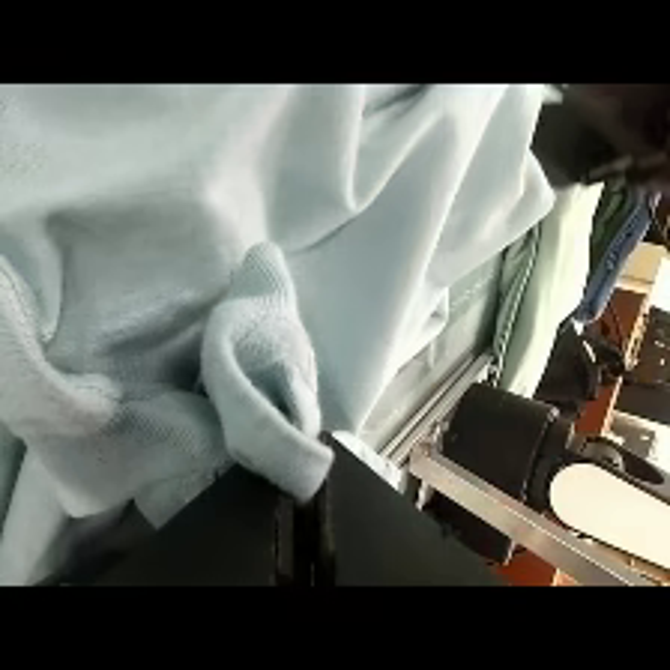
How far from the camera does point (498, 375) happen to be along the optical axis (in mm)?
667

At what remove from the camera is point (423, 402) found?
0.537 m

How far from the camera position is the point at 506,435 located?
22.40 inches

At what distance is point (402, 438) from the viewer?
511 millimetres

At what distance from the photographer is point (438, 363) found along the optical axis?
534 millimetres

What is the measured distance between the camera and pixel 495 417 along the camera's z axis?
0.582 metres

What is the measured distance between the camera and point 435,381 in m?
0.546
